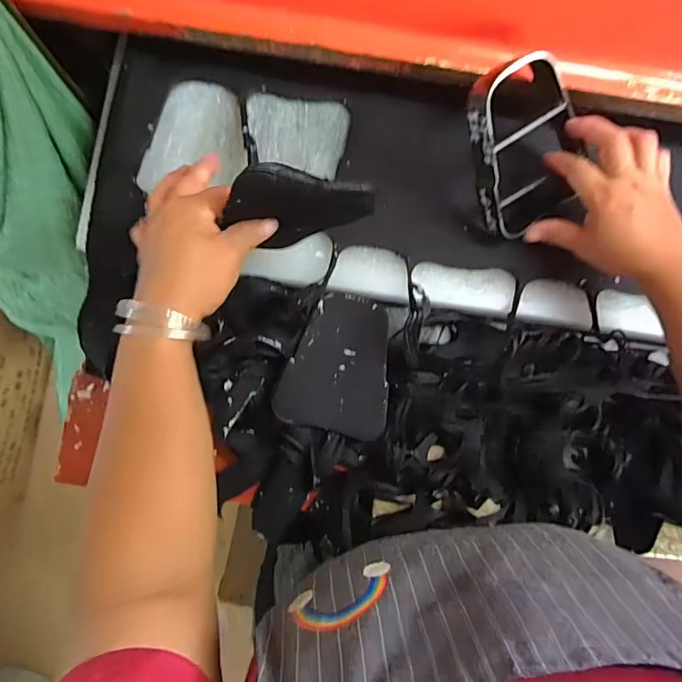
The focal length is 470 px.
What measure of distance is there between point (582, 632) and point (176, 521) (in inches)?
9.64

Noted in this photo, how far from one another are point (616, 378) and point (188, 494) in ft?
1.290

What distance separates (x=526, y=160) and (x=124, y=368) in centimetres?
44.3

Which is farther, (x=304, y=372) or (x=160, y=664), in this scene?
(x=304, y=372)

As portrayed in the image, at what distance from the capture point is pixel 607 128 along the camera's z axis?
39.8cm

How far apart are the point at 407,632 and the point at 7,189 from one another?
54.3 centimetres

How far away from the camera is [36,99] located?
43.2cm

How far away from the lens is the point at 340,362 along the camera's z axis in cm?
46.1

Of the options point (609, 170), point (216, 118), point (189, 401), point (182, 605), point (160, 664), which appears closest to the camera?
point (160, 664)

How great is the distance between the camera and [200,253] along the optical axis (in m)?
0.324

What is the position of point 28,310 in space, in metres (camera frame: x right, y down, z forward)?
(-0.446, -0.044, 0.670)

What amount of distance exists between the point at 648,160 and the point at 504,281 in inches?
6.15

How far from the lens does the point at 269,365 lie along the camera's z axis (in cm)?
46.8

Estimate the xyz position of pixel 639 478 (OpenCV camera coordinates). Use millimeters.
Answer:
(296, 136, 466)

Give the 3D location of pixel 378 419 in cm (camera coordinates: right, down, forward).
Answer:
(3.6, 7.5, 45.1)

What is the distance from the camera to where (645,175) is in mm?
405

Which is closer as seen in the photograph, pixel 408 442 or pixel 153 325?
pixel 153 325

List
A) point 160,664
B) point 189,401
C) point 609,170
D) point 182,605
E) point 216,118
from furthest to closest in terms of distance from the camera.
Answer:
1. point 216,118
2. point 609,170
3. point 189,401
4. point 182,605
5. point 160,664

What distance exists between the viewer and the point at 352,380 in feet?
1.506

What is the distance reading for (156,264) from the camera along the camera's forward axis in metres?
0.338

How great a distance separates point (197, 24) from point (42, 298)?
408mm

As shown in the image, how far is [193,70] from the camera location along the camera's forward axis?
0.485 metres

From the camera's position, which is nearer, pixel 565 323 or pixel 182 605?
pixel 182 605
